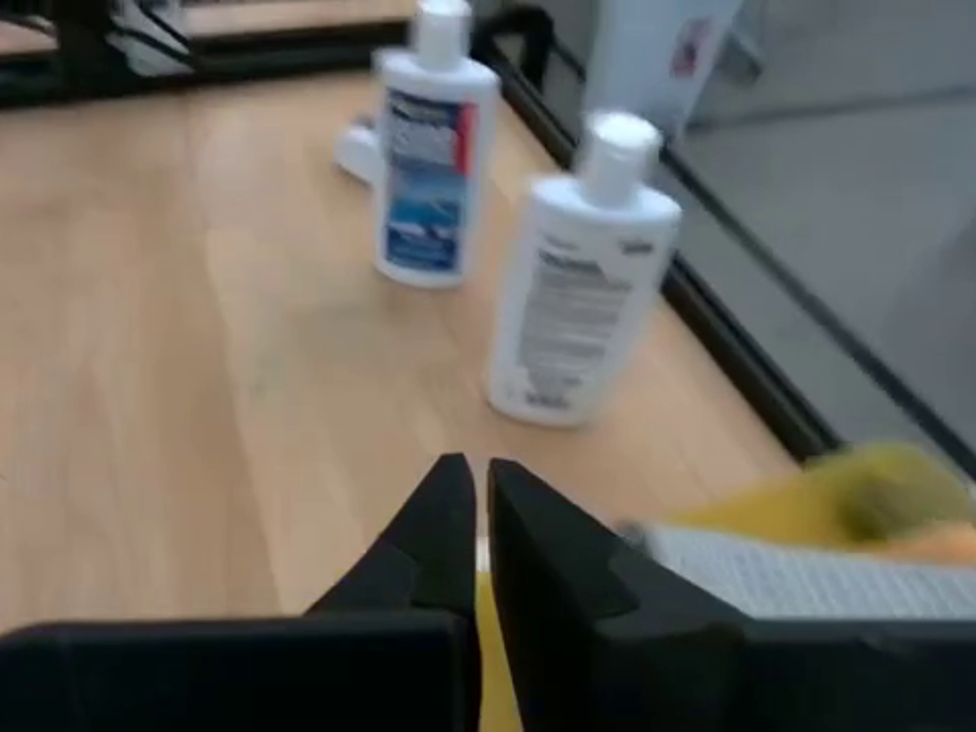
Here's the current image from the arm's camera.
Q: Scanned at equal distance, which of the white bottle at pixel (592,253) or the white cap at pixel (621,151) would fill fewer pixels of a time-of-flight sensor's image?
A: the white cap
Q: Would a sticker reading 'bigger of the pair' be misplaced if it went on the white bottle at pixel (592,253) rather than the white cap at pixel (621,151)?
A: no
